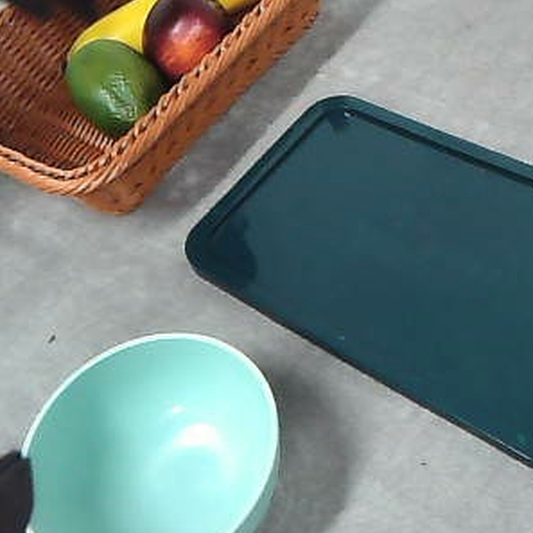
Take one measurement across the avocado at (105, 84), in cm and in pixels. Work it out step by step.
Real span ≈ 5.5 cm
Opposite edges: (80, 110), (139, 51)
Span in the image = √((139 - 80)² + (110 - 51)²) = 83 px
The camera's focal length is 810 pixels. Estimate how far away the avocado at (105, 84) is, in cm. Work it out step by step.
Depth = focal length · real span / span in the image = 810 · 5.5 / 83 = 53.7 cm
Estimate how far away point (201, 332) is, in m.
0.46
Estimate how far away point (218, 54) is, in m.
0.50
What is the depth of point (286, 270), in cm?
47.1
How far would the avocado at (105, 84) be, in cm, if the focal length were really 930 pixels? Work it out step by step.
Depth = focal length · real span / span in the image = 930 · 5.5 / 83 = 61.6 cm
